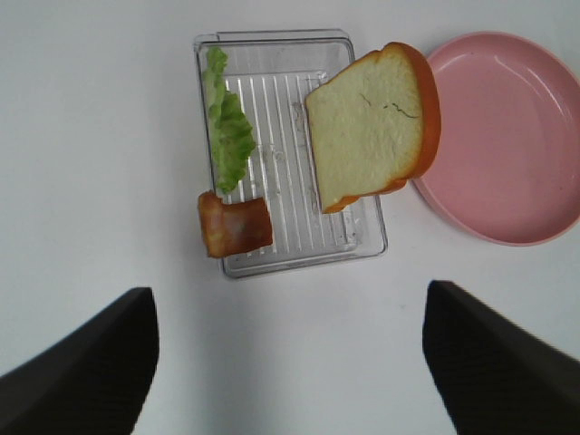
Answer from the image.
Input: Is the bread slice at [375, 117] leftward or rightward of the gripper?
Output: right
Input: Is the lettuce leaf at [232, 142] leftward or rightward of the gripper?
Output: left
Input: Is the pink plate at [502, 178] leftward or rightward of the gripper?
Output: right
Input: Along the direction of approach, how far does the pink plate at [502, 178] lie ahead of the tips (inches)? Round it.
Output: 12
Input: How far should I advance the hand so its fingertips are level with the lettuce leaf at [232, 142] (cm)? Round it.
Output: 28
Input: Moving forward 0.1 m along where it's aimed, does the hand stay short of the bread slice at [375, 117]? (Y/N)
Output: Y.
